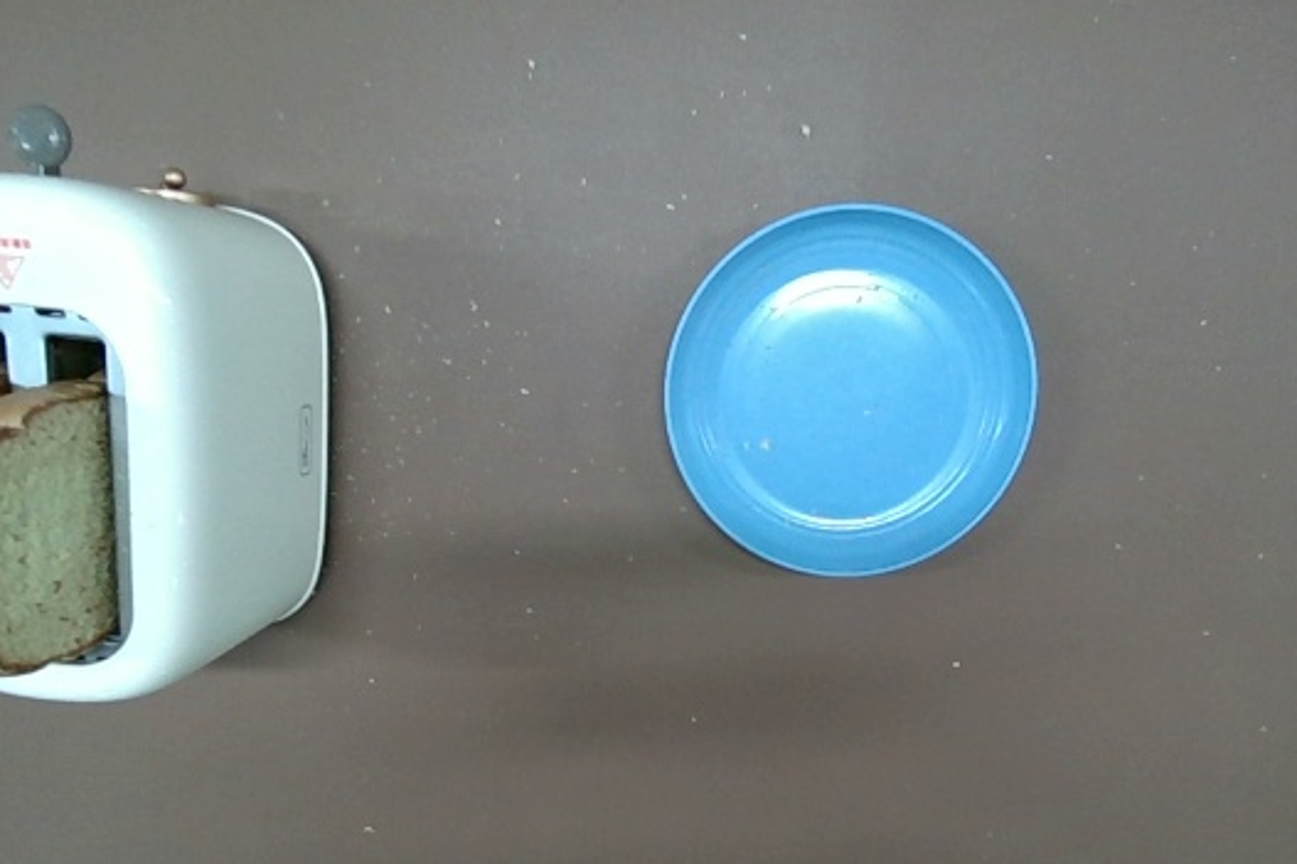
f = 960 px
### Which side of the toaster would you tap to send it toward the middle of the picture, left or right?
left

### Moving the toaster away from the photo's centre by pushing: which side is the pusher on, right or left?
right

